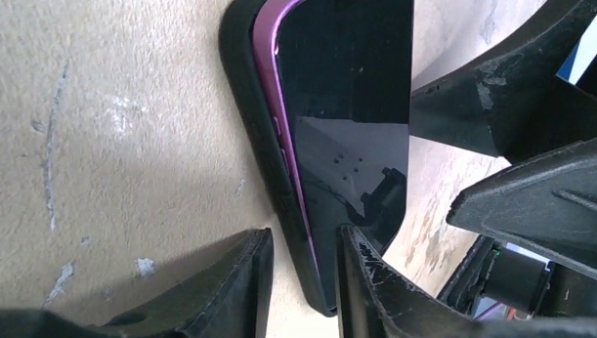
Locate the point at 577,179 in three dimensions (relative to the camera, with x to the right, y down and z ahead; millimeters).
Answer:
(94, 3, 134)

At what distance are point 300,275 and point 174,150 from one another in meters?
0.09

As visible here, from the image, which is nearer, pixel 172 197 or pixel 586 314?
pixel 172 197

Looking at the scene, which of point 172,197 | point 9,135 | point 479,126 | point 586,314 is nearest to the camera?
point 9,135

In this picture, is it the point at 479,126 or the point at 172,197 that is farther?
the point at 479,126

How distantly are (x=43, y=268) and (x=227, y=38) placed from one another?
70mm

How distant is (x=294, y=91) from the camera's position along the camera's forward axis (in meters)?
0.12

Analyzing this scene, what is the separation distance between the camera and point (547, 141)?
20.0 cm

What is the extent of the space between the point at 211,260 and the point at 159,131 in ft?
0.16

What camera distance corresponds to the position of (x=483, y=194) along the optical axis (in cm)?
13.4

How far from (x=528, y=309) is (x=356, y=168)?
39.8 cm

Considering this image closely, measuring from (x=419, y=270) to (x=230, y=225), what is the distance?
0.23 metres

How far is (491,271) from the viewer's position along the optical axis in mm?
464

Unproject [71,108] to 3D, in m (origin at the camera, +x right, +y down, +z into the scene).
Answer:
(-0.047, -0.013, 0.091)

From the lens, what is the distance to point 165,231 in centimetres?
12.0

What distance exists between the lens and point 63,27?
0.279 feet

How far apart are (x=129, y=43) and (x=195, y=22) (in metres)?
0.02

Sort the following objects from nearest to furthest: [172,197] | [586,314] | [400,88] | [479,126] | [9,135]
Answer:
[9,135] < [172,197] < [400,88] < [479,126] < [586,314]

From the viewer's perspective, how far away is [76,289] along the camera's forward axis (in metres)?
0.10

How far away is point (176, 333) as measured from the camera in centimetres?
6.4

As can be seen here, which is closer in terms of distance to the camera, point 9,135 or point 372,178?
point 9,135

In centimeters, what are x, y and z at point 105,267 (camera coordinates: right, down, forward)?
(-4.8, 2.5, 10.8)

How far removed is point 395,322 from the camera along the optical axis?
0.07 metres
